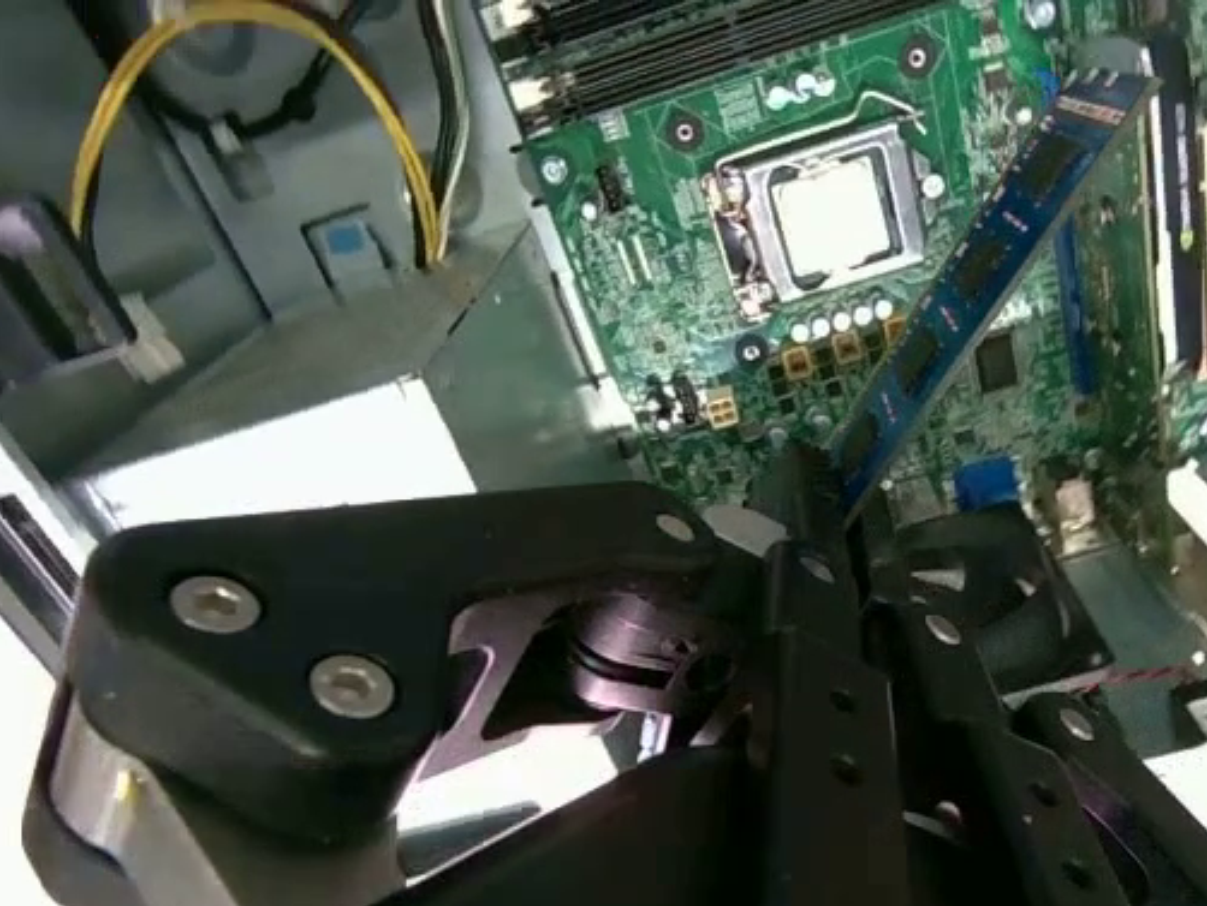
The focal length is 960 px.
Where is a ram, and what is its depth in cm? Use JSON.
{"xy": [984, 253], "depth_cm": 15.0}
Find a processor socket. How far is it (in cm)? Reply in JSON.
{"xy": [830, 217], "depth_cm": 30.7}
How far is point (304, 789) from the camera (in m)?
0.070
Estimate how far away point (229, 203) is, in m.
0.312
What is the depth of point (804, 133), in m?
0.295
